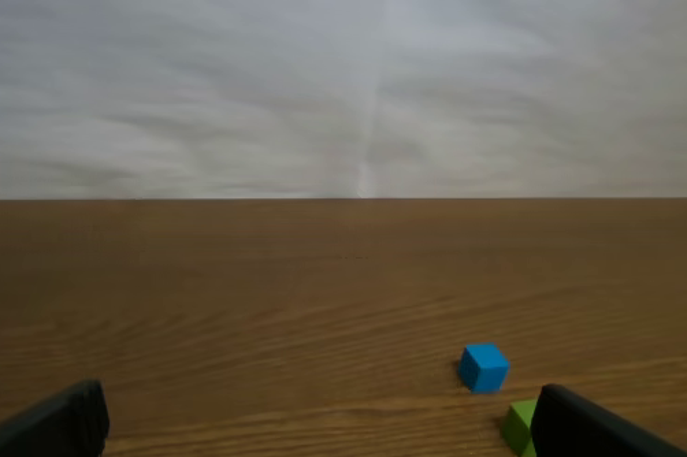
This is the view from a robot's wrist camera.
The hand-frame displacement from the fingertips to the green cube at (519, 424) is 134 mm to the right, 175 mm down and 159 mm forward.
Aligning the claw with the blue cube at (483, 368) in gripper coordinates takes 120 mm to the right and 166 mm down.
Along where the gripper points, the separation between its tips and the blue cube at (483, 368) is 205 mm.
